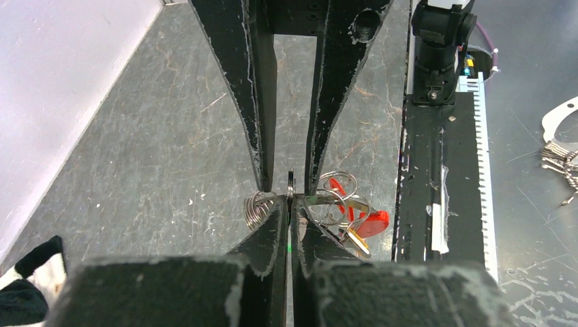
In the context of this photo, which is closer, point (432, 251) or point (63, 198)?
point (432, 251)

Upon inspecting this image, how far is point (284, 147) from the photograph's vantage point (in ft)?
1.790

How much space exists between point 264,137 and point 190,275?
8.9 centimetres

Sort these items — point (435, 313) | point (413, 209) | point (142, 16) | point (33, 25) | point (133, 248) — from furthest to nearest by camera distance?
point (142, 16), point (33, 25), point (133, 248), point (413, 209), point (435, 313)

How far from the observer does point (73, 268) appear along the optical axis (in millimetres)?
516

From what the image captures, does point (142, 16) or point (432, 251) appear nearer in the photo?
point (432, 251)

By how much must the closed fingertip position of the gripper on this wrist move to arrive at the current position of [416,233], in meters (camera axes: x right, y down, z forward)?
(0.180, 0.081, 0.275)

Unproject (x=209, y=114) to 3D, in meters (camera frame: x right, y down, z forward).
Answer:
(-0.179, -0.107, 0.626)

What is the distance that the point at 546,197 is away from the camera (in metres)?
0.408

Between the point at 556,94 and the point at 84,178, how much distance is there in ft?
2.941

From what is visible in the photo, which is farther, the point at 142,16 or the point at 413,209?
the point at 142,16

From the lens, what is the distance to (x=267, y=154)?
0.408 feet

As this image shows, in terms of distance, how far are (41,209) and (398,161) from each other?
707mm

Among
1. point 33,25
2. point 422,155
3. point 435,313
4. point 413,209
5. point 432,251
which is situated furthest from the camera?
point 33,25

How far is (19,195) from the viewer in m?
0.601

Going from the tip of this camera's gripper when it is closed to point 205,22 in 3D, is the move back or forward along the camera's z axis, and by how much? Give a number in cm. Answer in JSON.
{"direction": "back", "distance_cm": 5.9}

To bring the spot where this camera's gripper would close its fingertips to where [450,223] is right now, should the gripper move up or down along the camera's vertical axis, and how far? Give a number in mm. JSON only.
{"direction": "down", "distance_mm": 65}

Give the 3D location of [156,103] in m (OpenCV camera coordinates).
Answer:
(-0.318, -0.141, 0.679)

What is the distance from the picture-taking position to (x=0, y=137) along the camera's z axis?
567 mm

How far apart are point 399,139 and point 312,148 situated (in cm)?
42.1

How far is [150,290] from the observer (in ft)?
0.104

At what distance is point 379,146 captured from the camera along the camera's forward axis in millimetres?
504

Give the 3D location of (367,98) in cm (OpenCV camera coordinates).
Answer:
(13.9, -12.6, 55.9)

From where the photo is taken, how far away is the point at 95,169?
2.038 ft

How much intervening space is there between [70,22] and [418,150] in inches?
31.40

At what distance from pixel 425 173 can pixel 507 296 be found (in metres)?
0.190

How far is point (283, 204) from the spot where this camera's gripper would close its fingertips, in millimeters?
17
